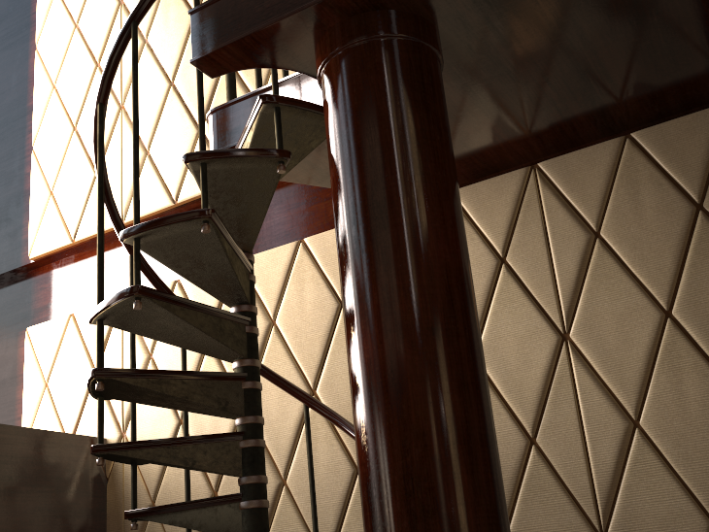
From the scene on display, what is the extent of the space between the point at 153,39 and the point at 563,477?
2.68 metres

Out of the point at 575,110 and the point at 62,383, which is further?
the point at 62,383

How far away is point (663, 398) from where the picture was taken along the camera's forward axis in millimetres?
2436

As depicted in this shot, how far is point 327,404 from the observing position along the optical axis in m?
2.98

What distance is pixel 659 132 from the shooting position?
2.66 m

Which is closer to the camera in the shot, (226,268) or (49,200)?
(226,268)

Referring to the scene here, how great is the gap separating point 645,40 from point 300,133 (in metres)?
0.97

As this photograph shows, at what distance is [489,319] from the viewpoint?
277cm

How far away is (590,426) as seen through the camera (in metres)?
2.51

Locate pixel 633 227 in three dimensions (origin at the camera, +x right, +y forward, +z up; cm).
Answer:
(84, 261, 11)

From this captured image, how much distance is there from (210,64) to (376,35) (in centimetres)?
46

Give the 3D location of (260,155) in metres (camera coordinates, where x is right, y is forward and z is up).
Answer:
(-0.25, 2.27, 0.29)

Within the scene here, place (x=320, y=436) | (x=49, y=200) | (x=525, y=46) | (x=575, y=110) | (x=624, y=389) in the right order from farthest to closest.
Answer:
1. (x=49, y=200)
2. (x=320, y=436)
3. (x=575, y=110)
4. (x=624, y=389)
5. (x=525, y=46)

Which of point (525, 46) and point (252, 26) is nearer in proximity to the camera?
point (252, 26)

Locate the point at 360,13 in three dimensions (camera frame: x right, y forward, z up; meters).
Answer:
(0.01, 2.12, 0.62)

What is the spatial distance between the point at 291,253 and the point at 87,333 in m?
1.06

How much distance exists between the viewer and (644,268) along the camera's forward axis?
256cm

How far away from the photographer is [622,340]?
254 centimetres

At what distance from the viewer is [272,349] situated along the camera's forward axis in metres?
3.16

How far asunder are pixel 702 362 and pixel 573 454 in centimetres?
45

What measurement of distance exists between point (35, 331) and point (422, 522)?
2667 mm

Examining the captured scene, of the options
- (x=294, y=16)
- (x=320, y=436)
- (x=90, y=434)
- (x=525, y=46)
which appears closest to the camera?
(x=294, y=16)

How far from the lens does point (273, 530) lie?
295 centimetres
